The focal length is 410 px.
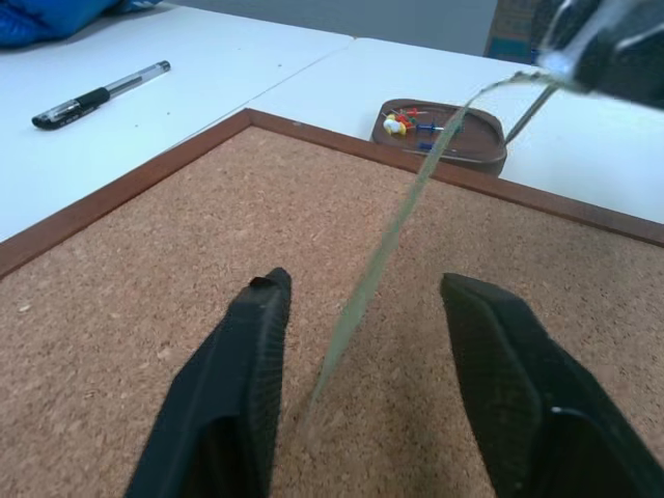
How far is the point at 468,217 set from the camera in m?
0.202

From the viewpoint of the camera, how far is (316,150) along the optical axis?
0.246 meters

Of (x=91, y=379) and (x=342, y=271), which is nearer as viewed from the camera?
(x=91, y=379)

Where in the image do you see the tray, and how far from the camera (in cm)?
(488, 145), 26.8 cm

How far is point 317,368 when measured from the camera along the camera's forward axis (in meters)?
0.132

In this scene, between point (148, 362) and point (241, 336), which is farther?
point (148, 362)

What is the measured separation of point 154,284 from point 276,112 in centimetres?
20.0

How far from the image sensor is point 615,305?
16.1 cm

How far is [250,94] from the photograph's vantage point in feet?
1.112

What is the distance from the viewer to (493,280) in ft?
0.552

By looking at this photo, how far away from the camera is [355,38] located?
497 mm

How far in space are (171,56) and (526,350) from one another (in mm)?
443

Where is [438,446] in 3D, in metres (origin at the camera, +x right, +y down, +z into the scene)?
(0.030, 0.056, 0.115)

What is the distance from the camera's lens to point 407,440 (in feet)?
0.381

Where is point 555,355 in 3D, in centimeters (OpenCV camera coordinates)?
(3.8, 1.8, 6.9)

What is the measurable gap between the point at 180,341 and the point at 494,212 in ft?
0.522

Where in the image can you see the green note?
[415,198]

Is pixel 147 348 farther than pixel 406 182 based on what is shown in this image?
No

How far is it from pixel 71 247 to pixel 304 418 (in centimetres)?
12.4
